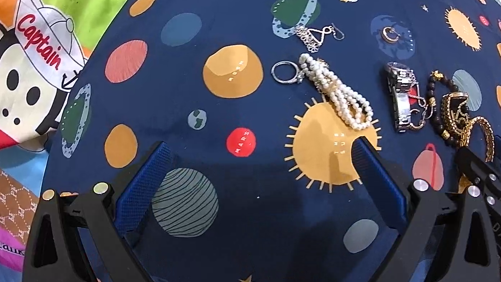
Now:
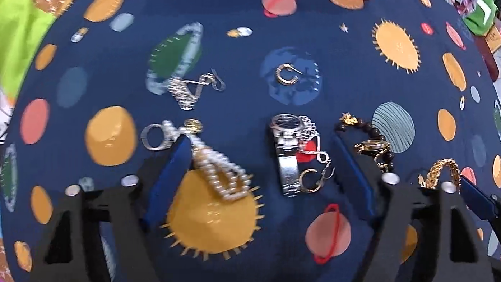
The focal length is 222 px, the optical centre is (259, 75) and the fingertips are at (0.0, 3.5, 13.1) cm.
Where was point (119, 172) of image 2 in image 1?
[243, 104]
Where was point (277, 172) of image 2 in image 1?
[390, 108]
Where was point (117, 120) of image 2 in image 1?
[242, 57]
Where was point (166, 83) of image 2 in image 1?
[292, 30]
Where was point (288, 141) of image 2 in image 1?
[404, 78]
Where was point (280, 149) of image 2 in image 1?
[398, 84]
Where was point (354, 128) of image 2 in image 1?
[440, 83]
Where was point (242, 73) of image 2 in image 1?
[356, 29]
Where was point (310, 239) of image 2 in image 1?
[416, 172]
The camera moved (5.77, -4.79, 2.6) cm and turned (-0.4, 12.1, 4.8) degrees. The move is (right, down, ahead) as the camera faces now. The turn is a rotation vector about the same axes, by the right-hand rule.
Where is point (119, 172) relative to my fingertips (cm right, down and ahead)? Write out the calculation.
Match in image 1: (243, 104)
Lens distortion: too large to triangulate
Estimated depth ~ 12.4 cm
Right of the camera ~ -10.0 cm
Down from the camera ~ 7.0 cm
From the fingertips = (right, down, depth) - fingertips = (-10.0, 7.0, 12.4) - (0.0, 3.5, 13.1) = (-10.0, 3.5, -0.7) cm
Between the fingers? no
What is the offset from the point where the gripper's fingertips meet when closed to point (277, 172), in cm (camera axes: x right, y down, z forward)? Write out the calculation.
Match in image 1: (390, 108)
Lens distortion: noticeable, but triangulation still works here
Corrected for the turn = (390, 108) rotated by (0.4, -12.1, -4.8) degrees = (335, 95)
Disparity in y = 95 - 172 = -77 px
Pixels from centre = 95 - 75 = 20 px
Depth = (focal length * move down - pixels from centre * move ahead) / disparity = (222 * (-4.79) - 20 * 2.6) / (-77) = (-1063.38 - 52) / (-77) = -1115.38 / (-77) = 14.5 cm
Right of the camera ~ 1.3 cm
Down from the camera ~ 6.8 cm
From the fingertips = (right, down, depth) - fingertips = (1.3, 6.8, 14.5) - (0.0, 3.5, 13.1) = (1.3, 3.3, 1.4) cm
Between the fingers? no
